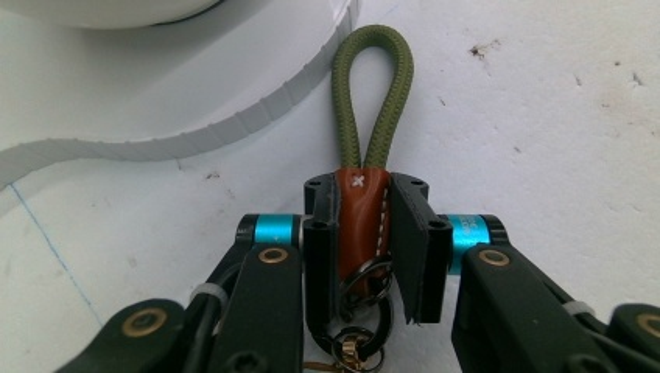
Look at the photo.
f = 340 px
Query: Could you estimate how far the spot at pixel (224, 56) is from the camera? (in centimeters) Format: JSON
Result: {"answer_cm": 13.1}
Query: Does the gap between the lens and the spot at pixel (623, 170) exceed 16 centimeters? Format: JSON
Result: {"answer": false}
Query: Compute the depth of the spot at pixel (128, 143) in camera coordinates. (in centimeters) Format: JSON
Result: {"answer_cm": 12.5}
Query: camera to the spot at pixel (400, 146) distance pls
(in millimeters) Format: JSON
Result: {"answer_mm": 126}
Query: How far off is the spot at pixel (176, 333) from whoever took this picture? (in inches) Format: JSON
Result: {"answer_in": 2.1}
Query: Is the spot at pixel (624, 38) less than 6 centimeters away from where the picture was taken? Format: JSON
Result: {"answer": false}
